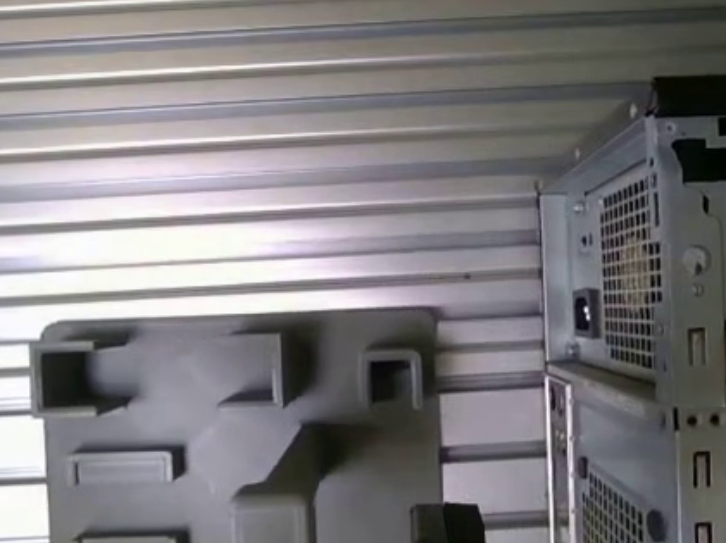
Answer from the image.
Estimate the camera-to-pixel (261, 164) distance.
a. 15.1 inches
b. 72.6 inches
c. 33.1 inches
a
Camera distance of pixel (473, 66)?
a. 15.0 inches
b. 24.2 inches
a
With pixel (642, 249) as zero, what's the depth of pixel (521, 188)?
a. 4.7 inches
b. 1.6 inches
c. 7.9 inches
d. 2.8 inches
a
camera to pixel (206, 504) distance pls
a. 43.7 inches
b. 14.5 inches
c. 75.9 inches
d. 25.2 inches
b
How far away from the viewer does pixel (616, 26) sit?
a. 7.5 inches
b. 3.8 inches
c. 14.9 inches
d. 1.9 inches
c
